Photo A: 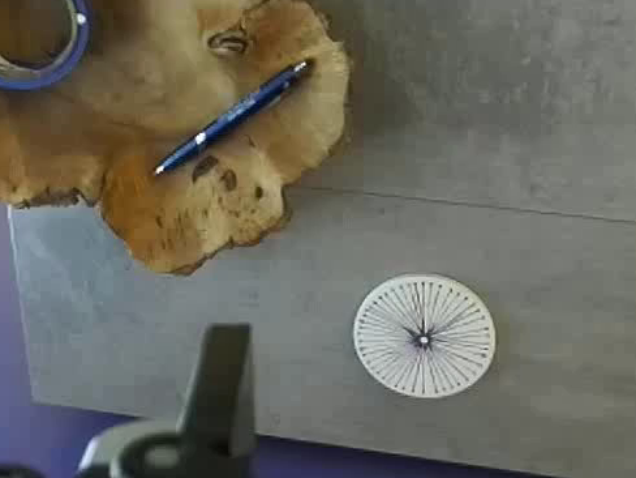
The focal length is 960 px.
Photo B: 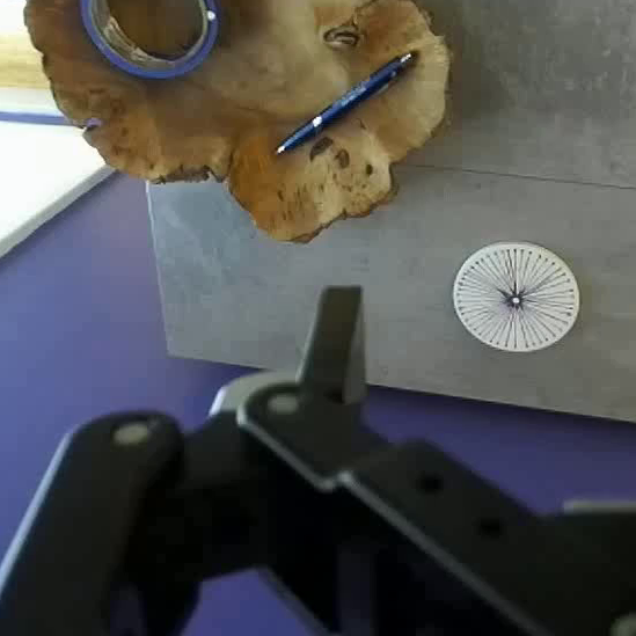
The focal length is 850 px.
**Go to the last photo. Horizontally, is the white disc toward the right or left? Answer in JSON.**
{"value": "right"}

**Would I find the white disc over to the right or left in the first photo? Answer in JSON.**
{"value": "right"}

